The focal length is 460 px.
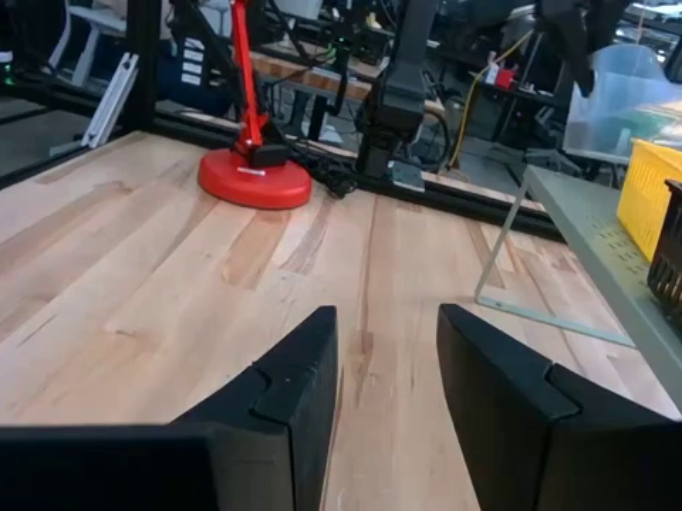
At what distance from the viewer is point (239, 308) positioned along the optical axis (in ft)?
1.28

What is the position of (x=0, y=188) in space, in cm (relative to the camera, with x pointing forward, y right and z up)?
(46.5, -33.8, 6.7)

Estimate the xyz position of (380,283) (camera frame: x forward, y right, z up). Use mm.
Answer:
(480, 41, -28)

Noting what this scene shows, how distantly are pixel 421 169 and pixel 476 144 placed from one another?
3338mm

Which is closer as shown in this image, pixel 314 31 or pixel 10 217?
pixel 10 217

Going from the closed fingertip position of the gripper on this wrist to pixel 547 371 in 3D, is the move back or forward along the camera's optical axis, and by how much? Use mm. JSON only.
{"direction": "back", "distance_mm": 37}

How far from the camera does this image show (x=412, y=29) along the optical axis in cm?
61.1

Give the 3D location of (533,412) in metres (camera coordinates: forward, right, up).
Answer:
(0.063, 0.027, -0.022)

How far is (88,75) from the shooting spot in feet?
2.38

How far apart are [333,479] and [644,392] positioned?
319mm

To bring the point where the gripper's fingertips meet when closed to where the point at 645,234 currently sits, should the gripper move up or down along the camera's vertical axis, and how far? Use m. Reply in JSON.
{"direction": "up", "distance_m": 0.031}

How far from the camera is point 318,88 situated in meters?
1.57

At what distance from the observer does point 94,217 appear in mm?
458

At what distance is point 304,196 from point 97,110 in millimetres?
311

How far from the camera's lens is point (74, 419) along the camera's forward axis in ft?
0.89

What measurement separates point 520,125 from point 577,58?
146.49 inches

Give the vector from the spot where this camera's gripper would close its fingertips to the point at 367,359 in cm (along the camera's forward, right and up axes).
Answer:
(26.4, 0.8, -6.6)

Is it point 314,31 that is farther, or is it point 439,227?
point 314,31

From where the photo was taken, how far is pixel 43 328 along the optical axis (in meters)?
0.32

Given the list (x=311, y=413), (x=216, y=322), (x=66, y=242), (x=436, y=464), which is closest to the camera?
(x=311, y=413)

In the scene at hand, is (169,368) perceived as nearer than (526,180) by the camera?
Yes

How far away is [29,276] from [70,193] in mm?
155

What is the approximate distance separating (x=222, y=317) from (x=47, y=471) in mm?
350

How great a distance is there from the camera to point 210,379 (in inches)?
12.51

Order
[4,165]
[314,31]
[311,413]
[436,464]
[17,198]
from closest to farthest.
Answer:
[311,413], [436,464], [17,198], [4,165], [314,31]

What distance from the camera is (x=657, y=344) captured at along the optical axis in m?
0.19

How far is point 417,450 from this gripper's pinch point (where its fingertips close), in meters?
0.23
